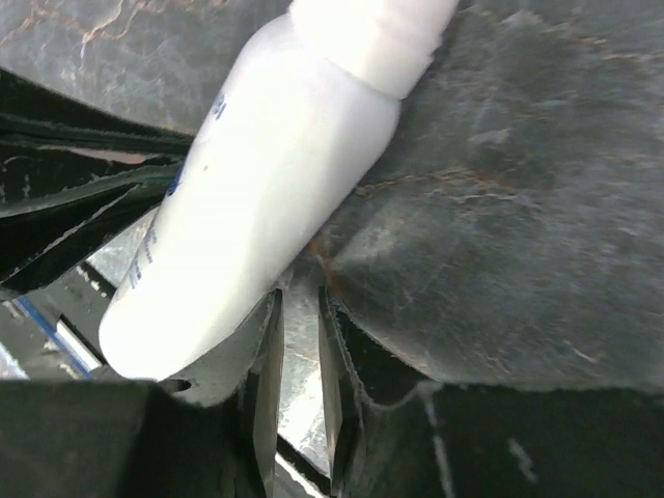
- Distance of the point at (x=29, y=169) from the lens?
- 9.8cm.
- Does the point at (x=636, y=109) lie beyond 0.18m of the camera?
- No.
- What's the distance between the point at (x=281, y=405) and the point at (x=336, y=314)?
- 7.6cm.
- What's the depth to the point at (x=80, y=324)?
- 24.8cm.
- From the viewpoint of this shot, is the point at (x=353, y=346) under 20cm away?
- Yes.
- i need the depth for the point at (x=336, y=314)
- 11.8cm.
